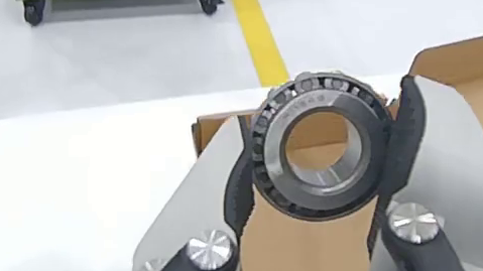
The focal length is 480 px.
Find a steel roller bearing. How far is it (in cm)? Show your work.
Location: (331, 192)
Opposite edges: (321, 73), (321, 219)
Size in pixels = 219 - 73 = 146 px
Physical size ≈ 3.7 cm
Distance from the camera = focal length · physical size / size in pixels = 480 · 3.7 / 146 = 12.2 cm
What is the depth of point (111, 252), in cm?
44.3
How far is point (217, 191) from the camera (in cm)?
10.2
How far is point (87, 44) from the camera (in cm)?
146.8
